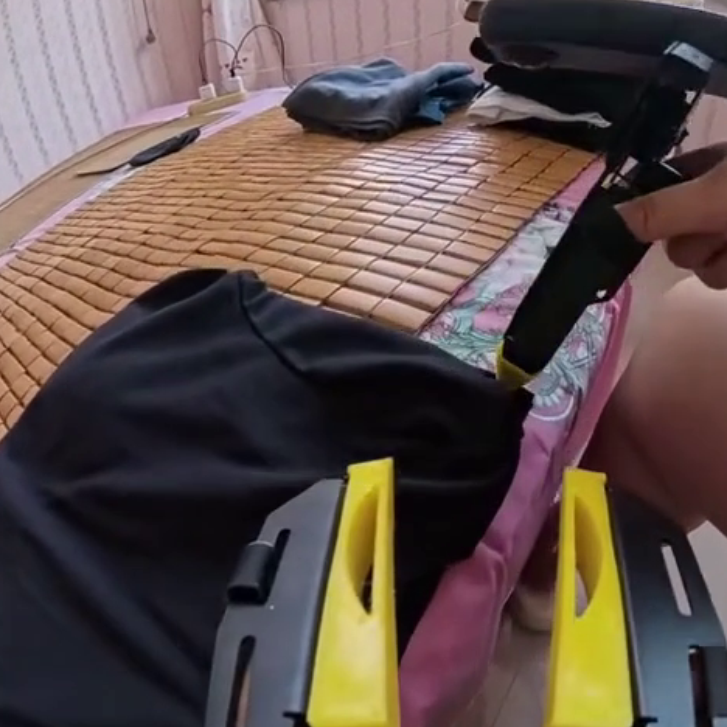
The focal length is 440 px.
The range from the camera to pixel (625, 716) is 43 millimeters.
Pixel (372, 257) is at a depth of 372 millimeters.
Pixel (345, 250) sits 388 millimeters from the camera.
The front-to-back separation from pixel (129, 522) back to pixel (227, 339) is 70 millimeters.
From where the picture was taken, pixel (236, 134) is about 868 millimeters away.
